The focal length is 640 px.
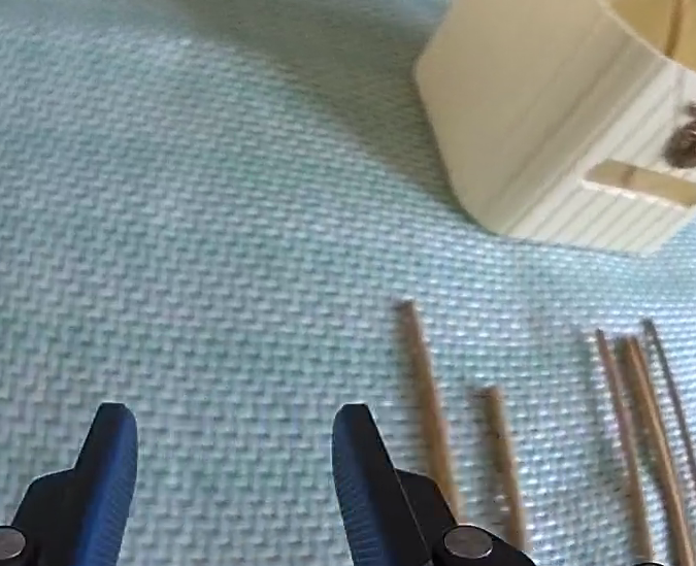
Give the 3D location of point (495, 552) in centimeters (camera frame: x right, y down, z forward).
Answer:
(2.0, 3.5, 7.7)

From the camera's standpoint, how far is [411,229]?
28.8 cm

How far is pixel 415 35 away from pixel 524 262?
0.548 ft

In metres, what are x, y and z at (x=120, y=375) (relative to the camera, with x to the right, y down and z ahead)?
(-0.074, 0.031, 0.199)

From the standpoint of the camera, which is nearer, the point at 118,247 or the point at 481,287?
the point at 118,247

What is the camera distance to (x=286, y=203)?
0.265 metres

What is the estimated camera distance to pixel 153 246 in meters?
0.229

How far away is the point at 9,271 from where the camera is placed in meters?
0.199

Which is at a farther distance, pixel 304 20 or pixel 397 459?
pixel 304 20

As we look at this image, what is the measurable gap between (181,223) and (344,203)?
0.075 metres

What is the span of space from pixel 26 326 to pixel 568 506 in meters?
0.223

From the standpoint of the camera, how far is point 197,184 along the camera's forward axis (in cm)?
25.3

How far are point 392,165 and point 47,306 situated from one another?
17.5cm

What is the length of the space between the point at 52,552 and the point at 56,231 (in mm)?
168

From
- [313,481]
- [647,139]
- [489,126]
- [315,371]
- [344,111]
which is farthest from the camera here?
[344,111]

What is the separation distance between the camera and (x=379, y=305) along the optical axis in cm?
25.7

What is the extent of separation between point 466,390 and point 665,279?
0.604 ft

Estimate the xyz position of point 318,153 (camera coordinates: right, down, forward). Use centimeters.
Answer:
(-1.3, -6.0, 29.0)

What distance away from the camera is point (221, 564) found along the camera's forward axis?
0.183 m

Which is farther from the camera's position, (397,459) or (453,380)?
(453,380)

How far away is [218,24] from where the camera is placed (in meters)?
0.308

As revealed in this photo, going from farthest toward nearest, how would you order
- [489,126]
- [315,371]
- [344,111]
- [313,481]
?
[344,111], [489,126], [315,371], [313,481]

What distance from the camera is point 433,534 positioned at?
0.268 feet
